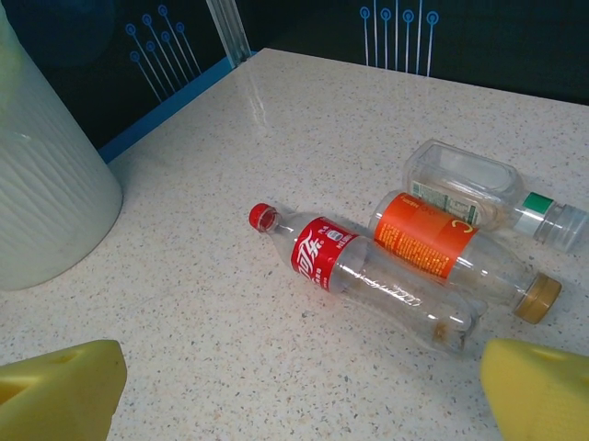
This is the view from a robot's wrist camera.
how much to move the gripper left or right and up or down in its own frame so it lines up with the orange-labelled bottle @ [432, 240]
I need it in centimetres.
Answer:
To center the orange-labelled bottle @ [432, 240] on the tool axis, the gripper moves 11.4 cm to the right and 7.6 cm down.
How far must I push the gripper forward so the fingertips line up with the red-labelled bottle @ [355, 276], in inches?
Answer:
The forward distance from the fingertips along the gripper's pointing direction to the red-labelled bottle @ [355, 276] is 7.3 in.
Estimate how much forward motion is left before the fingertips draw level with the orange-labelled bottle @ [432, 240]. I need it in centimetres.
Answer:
The forward distance from the fingertips along the gripper's pointing direction to the orange-labelled bottle @ [432, 240] is 20.2 cm.
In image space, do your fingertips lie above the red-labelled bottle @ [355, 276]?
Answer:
No.
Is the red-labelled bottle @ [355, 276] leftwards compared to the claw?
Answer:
no
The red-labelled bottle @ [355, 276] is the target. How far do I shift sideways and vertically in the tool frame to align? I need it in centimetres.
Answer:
In the gripper's frame, pointing the fingers straight at the red-labelled bottle @ [355, 276] calls for a shift of 4.8 cm to the right and 10.1 cm down.
